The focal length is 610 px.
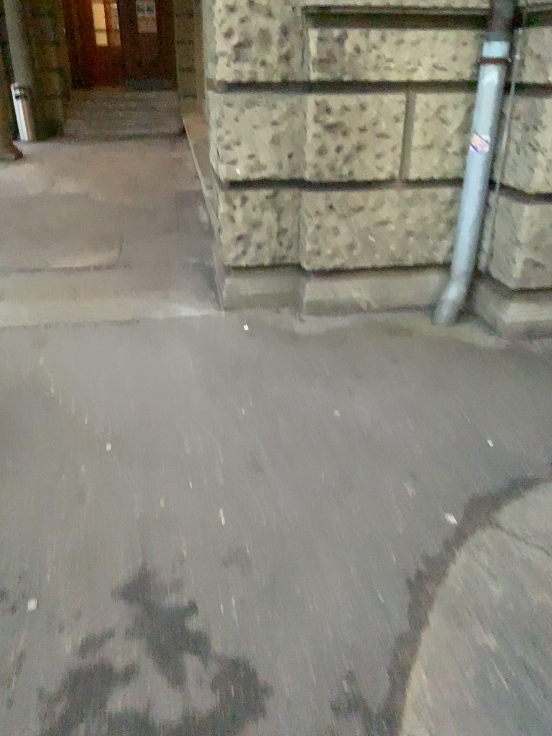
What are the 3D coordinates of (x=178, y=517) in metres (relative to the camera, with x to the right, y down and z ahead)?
(-0.34, 0.55, 2.12)

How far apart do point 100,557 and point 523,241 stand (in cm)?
258

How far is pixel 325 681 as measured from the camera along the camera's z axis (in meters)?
1.55

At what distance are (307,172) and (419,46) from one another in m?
0.87

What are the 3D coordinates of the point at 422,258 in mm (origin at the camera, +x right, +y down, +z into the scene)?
(907, -621, 3742)

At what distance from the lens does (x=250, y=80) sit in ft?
10.9

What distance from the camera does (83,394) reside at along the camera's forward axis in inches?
113

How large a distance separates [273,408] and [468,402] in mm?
908

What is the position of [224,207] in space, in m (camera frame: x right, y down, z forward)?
(-0.30, -0.90, 3.58)

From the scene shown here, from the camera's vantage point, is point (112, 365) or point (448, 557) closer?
point (448, 557)

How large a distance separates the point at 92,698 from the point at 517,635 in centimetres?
114

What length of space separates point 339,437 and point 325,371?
0.59 meters

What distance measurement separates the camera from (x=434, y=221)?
3.64 m

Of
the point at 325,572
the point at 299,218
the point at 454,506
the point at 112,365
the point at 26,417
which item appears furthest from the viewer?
the point at 299,218

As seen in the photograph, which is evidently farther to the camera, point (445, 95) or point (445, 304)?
point (445, 304)

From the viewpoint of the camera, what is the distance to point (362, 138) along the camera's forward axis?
11.2 feet

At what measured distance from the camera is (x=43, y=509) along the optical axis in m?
2.15

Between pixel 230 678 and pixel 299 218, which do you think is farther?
pixel 299 218

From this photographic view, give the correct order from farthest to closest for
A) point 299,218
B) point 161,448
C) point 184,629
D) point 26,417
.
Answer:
point 299,218, point 26,417, point 161,448, point 184,629

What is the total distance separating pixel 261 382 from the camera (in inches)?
117

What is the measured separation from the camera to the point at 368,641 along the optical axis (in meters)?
1.66

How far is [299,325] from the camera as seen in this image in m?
3.59

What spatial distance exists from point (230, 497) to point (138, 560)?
414 mm
